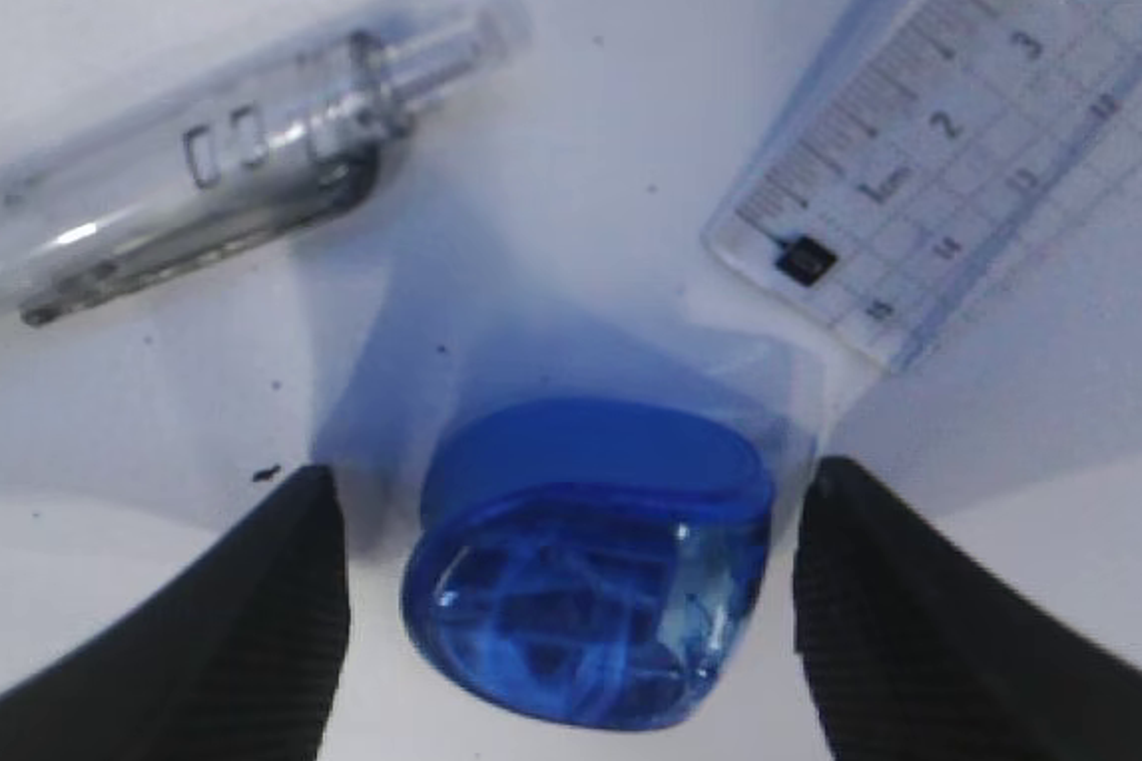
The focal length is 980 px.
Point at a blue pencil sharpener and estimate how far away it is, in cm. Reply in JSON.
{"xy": [582, 584], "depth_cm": 10.6}
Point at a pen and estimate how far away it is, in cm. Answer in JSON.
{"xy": [216, 194], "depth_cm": 9.3}
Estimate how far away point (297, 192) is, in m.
0.095
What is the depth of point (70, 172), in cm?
9.6
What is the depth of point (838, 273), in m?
0.107
